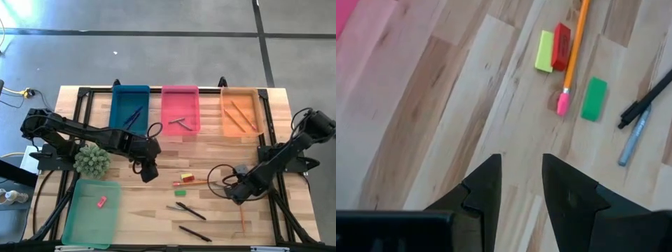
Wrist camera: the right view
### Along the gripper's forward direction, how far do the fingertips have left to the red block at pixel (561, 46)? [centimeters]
17.8 cm

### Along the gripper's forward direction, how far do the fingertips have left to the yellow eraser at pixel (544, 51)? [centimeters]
18.3 cm

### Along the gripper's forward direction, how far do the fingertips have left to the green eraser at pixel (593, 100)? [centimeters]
16.8 cm

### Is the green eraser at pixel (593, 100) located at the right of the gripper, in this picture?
Yes

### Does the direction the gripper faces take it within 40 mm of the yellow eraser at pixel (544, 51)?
No

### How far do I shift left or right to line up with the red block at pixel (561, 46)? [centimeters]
5.4 cm to the right

